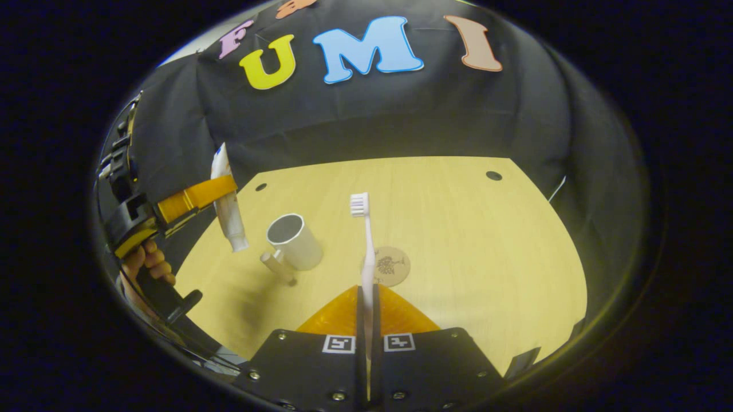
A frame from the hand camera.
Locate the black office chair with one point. I can't answer that: there isn't a black office chair in the photo.
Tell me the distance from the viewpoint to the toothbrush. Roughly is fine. 148 mm from the camera.
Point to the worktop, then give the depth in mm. (x=469, y=241), 335 mm
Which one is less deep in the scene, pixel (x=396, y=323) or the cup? Going with pixel (x=396, y=323).
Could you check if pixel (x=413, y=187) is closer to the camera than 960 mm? yes
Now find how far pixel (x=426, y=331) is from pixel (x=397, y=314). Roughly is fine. I get 25 mm.
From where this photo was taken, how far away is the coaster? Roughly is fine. 323 mm, roughly.
